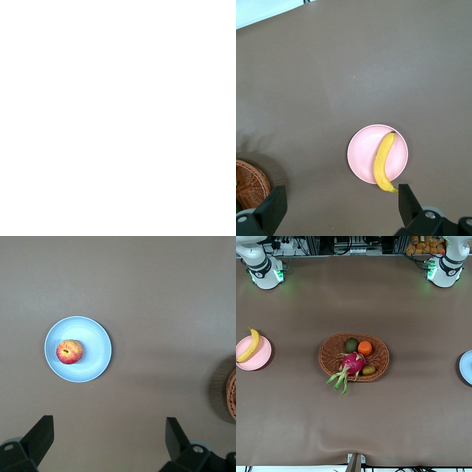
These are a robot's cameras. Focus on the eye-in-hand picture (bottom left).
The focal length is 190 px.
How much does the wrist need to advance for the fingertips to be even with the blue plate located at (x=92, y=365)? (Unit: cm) Close to 42.9 cm.
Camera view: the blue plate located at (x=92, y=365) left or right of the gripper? My answer: left.
